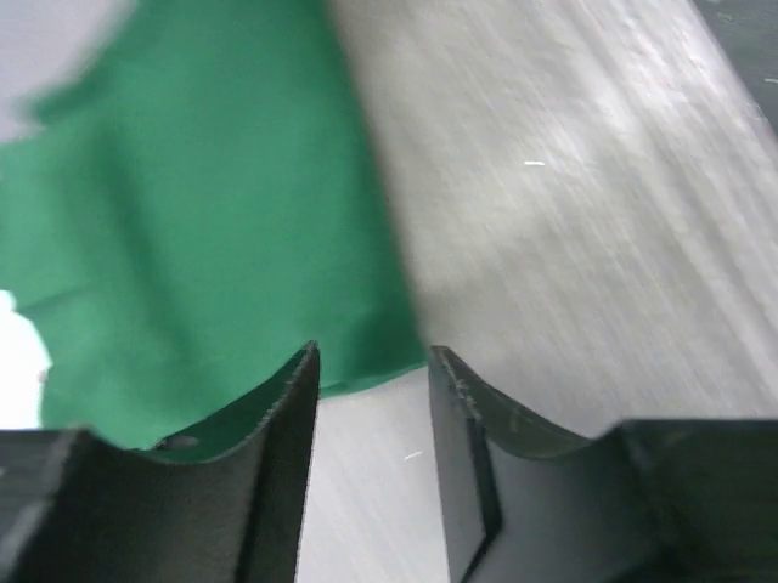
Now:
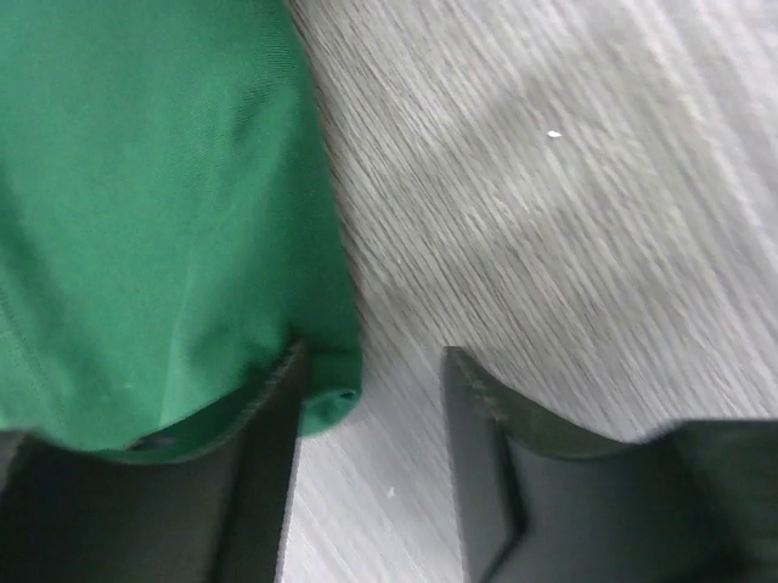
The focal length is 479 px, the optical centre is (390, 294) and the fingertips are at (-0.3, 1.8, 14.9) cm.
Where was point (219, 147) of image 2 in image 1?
[303, 173]
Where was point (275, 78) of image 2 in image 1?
[340, 122]
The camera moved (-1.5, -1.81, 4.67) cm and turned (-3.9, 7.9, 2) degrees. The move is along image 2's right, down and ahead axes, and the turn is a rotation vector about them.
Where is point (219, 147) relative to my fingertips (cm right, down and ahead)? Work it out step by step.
Same point in image 1: (303, 173)
Lens distortion: small, but the parallax is too slight for a reliable depth
Depth by eye ~ 15.0 cm
Right of the camera = (x - centre x) * depth / focal length = (219 - 390) * 15.0 / 479 = -5.4 cm
Down from the camera = (y - centre y) * depth / focal length = (147 - 294) * 15.0 / 479 = -4.6 cm
From the fingertips = (right, down, depth) - fingertips = (-5.4, -4.6, 15.0) - (-0.3, 1.8, 14.9) = (-5.1, -6.4, 0.1) cm
Would closing now pinch that exact spot? no
